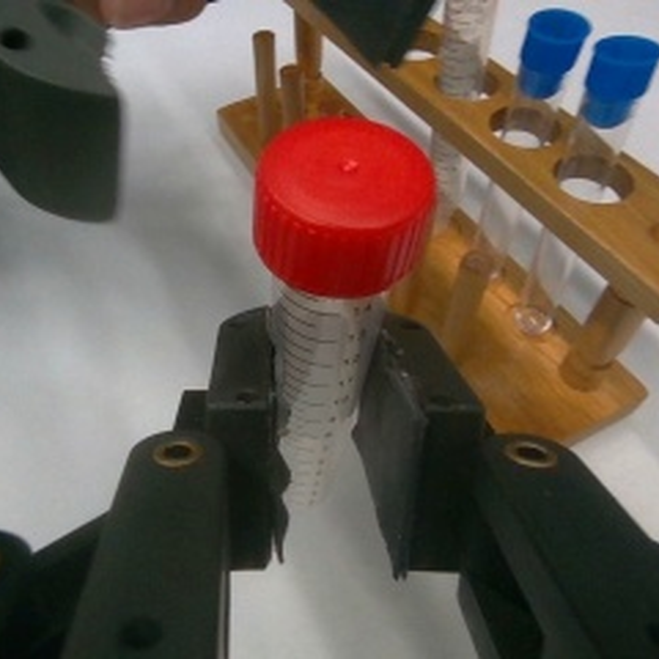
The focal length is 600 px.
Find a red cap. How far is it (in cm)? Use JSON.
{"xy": [344, 199], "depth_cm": 5.5}
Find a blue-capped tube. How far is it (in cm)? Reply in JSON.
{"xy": [627, 56], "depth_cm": 15.2}
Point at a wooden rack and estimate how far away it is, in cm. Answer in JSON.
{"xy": [553, 385], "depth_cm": 21.6}
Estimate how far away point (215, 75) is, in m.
0.381
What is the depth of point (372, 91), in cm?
35.6
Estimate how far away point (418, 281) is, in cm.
22.9
